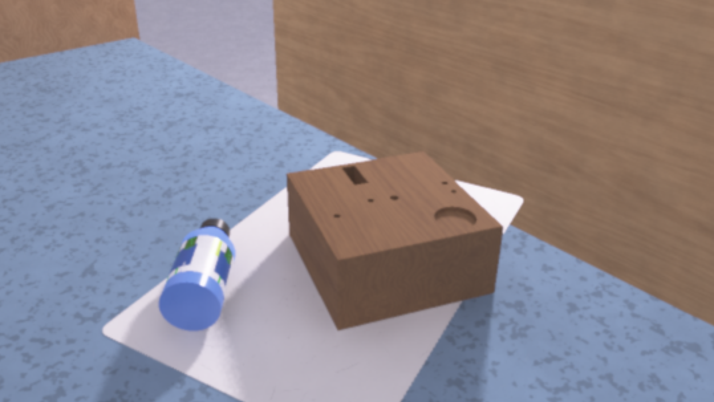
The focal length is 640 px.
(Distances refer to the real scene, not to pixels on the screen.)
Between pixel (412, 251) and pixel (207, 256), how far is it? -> 173mm
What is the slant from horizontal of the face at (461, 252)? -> 90 deg
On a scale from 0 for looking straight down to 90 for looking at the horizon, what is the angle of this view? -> 60 deg
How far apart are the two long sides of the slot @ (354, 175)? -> 14mm
